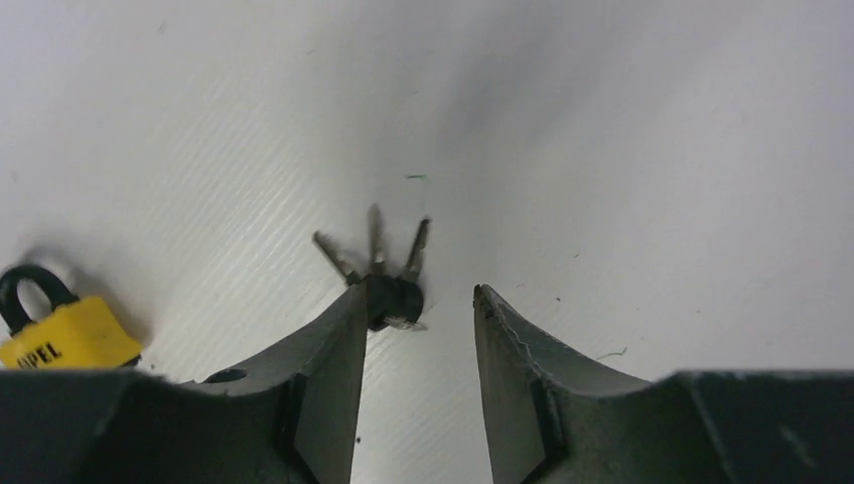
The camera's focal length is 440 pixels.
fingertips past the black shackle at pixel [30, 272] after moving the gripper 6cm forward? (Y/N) Y
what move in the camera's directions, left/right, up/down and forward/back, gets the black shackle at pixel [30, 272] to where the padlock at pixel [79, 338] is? 2.7cm right, 2.7cm down, 0.7cm back
